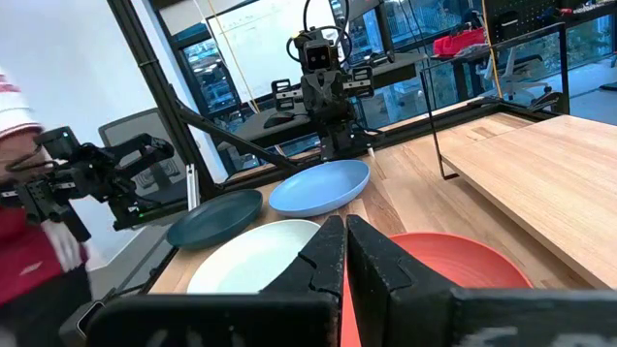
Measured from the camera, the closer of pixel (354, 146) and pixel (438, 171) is pixel (438, 171).
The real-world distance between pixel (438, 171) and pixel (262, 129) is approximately 74.5 cm.
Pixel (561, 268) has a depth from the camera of 28.3 cm.
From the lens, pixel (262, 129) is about 115.7 cm away.
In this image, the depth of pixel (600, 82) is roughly 292.2 cm.
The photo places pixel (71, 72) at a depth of 249.4 cm.
